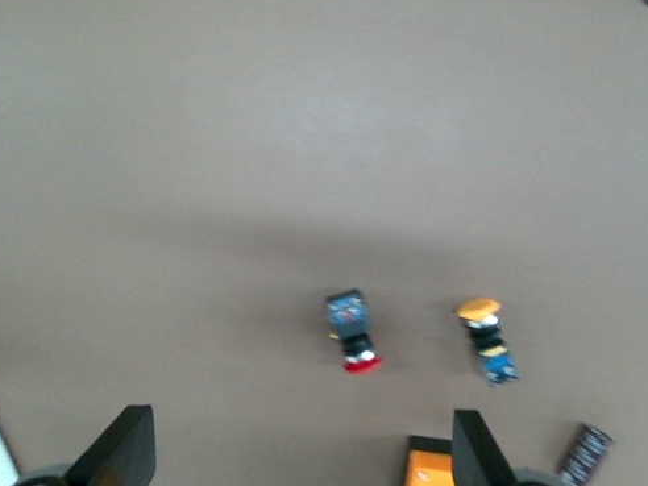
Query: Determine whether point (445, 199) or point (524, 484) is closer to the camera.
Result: Point (524, 484)
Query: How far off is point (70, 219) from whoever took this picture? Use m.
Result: Roughly 0.520 metres
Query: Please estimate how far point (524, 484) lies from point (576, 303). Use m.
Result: Roughly 0.452 metres
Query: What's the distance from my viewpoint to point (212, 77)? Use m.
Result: Roughly 0.493 metres
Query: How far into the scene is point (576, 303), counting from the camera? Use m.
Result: Roughly 0.510 metres
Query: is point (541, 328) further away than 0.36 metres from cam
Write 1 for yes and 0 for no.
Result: 1
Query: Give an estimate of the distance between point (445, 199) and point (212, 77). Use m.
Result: Roughly 0.256 metres
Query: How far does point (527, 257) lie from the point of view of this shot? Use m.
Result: Roughly 0.505 metres
